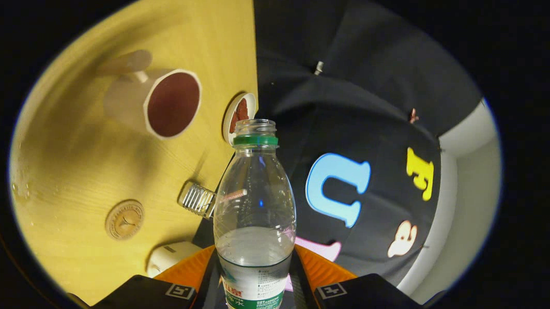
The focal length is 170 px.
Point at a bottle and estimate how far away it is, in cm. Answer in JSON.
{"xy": [255, 204], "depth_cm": 10.0}
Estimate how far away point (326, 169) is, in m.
0.699
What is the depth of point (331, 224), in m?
0.638
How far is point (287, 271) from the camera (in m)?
0.111
